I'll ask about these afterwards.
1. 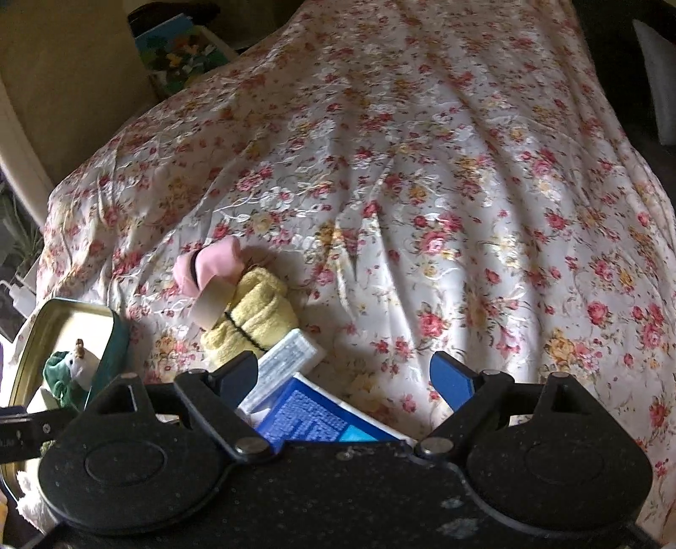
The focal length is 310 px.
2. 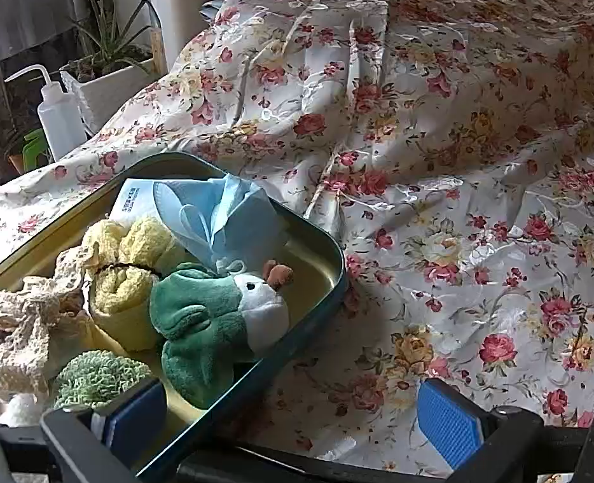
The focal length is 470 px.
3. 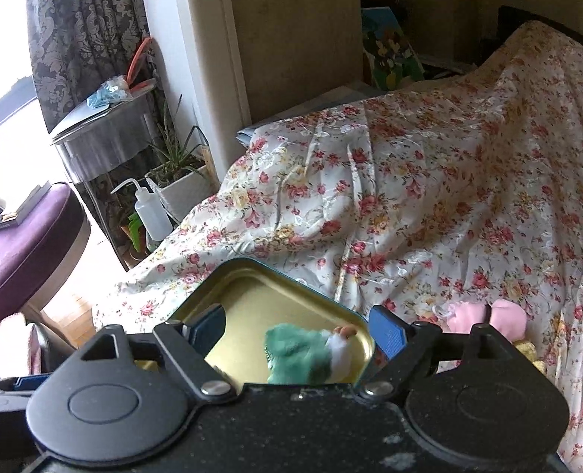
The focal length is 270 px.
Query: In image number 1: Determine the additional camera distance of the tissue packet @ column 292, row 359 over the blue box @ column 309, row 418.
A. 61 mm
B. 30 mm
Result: B. 30 mm
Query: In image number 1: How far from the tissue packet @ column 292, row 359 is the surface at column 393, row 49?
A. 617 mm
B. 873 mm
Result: A. 617 mm
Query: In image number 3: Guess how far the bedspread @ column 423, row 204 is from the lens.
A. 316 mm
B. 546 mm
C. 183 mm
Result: A. 316 mm
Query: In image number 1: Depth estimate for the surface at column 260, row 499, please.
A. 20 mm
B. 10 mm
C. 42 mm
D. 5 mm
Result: C. 42 mm
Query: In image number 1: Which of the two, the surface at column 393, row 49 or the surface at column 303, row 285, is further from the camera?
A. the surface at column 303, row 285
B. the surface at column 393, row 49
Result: B. the surface at column 393, row 49
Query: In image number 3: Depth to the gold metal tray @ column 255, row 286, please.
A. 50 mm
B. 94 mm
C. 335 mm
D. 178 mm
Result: C. 335 mm
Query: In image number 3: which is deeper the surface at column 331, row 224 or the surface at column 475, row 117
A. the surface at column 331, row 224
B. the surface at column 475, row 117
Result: B. the surface at column 475, row 117
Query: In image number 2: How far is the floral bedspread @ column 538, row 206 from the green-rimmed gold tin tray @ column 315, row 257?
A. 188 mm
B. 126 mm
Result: A. 188 mm
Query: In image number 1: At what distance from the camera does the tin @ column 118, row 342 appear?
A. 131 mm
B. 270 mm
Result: B. 270 mm
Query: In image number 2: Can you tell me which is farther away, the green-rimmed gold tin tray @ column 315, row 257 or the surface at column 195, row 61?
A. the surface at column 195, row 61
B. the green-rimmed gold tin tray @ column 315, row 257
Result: A. the surface at column 195, row 61
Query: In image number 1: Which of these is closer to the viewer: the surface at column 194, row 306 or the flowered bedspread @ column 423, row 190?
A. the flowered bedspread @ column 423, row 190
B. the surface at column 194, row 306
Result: B. the surface at column 194, row 306
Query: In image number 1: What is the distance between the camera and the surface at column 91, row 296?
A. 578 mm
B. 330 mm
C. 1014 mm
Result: B. 330 mm
